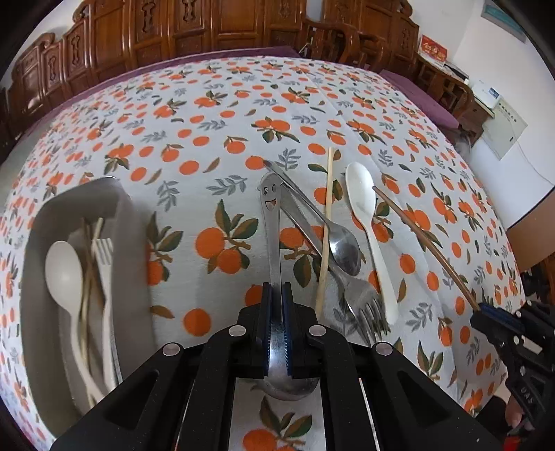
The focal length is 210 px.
What's the distance between the surface at (389, 203) and the pale chopstick near (329, 194)? [centimeters] Roughly is fine.
Answer:
7
Where in the image can you see a white cloth?
Answer:
(215, 115)
11 centimeters — is the white plastic spoon near (364, 208) closer than that to the camera? (yes/no)
Answer:
No
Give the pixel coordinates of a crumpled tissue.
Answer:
Not found
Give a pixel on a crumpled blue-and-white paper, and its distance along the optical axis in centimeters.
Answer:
Not visible
So which is further, the surface at (309, 148) or the surface at (433, 349)?
Answer:
surface at (309, 148)
How far off is the metal fork near (364, 298) from whoever took this picture? [centimeters] Roughly is fine.
Answer:
14
